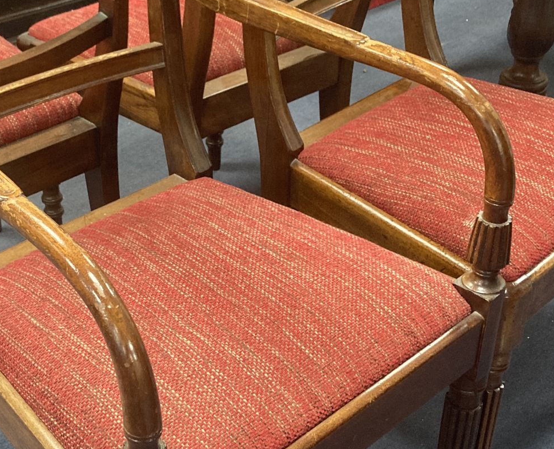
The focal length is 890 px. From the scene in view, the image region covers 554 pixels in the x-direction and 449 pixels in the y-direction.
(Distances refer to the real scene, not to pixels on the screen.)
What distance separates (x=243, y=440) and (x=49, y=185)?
0.70 m

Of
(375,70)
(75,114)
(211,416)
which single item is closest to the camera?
(211,416)

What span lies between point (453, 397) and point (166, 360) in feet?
1.45

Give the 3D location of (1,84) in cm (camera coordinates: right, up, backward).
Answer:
(-38, 19, -121)

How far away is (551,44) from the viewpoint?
6.51 feet

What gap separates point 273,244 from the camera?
114cm

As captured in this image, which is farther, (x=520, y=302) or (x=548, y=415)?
(x=548, y=415)

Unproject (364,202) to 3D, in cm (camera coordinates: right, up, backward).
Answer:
(13, 3, -133)

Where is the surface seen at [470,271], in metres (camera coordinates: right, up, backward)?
(0.24, -0.06, -1.15)

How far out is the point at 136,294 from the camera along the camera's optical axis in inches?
41.2

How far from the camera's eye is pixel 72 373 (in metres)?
0.95

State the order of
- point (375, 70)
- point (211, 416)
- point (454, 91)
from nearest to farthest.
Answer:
point (211, 416) → point (454, 91) → point (375, 70)

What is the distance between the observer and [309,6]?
1.38 meters

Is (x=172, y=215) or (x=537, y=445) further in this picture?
(x=537, y=445)

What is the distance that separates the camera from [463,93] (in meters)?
1.08

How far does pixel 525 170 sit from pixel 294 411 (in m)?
0.58

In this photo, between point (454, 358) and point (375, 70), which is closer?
point (454, 358)

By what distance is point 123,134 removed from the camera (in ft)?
8.06

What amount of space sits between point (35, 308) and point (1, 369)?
8cm

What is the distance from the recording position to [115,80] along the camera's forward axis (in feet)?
4.23

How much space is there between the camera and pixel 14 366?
98 centimetres

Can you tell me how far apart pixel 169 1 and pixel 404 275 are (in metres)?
0.51

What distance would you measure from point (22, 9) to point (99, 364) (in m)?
2.04
